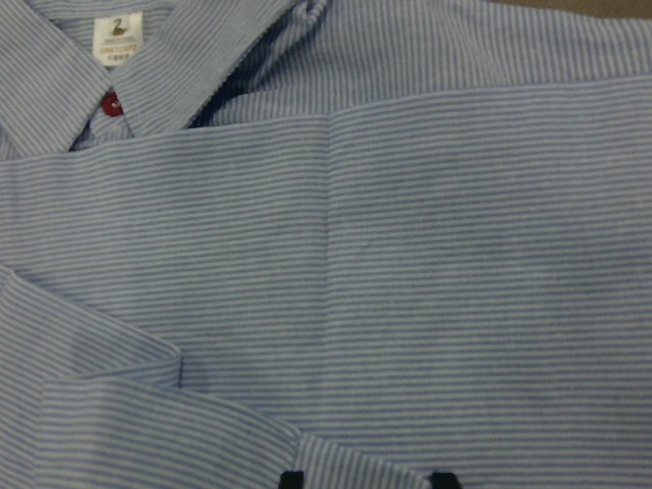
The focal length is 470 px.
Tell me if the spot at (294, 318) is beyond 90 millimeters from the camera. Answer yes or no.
Yes
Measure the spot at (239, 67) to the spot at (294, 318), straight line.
108 millimeters
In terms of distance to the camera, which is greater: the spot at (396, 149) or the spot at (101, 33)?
The spot at (101, 33)
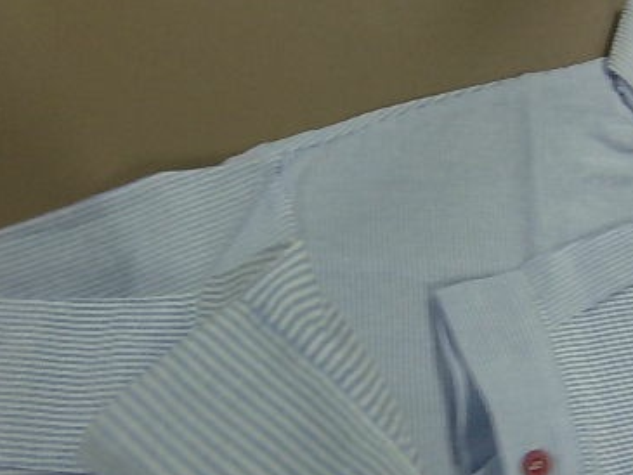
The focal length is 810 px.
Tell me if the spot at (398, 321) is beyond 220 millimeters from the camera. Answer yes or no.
Yes
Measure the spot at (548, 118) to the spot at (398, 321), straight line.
127 millimeters
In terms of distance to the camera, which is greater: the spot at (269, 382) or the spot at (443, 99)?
The spot at (443, 99)
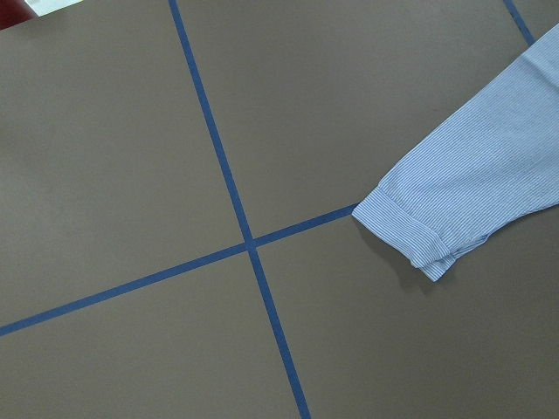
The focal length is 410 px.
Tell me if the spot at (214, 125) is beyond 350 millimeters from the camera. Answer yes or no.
Yes
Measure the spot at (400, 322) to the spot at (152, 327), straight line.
268 millimeters
